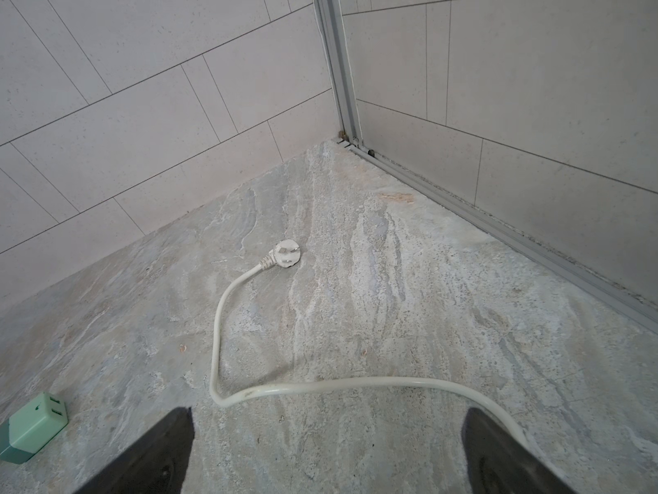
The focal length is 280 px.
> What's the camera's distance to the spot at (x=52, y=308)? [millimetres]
Around 426 millimetres.
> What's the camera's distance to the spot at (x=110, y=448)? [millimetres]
Around 235 millimetres.
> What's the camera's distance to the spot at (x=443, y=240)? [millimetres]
Around 307 millimetres.
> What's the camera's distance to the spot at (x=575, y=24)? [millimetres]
Around 229 millimetres.
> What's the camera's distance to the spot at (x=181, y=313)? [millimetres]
Around 338 millimetres.
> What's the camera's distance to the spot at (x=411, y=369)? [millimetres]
Around 220 millimetres.
